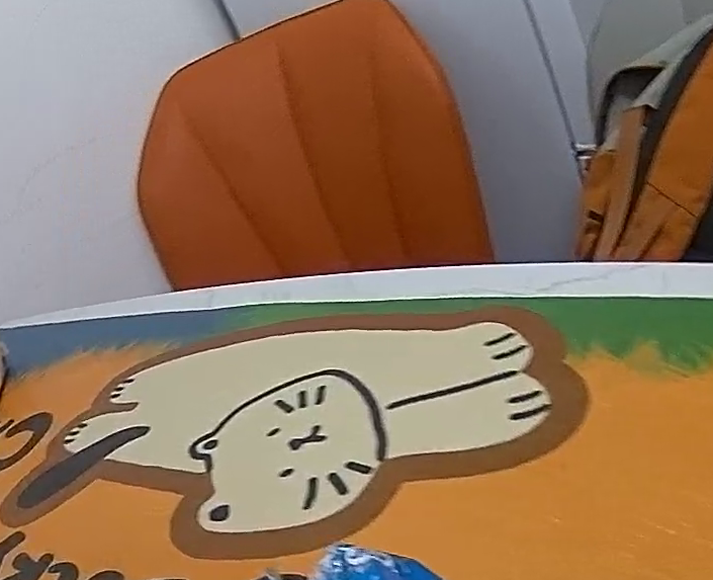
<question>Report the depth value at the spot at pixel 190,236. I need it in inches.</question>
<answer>Approximately 41.8 in</answer>
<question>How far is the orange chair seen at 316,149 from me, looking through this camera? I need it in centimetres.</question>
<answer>Approximately 104.6 cm</answer>
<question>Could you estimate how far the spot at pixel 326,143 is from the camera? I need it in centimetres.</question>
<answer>Approximately 103.5 cm</answer>
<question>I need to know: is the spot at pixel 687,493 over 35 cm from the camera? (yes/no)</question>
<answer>No</answer>
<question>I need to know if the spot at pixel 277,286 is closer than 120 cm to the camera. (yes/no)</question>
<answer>Yes</answer>
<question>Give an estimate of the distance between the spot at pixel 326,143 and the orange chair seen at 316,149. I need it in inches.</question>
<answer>Approximately 0.7 in</answer>
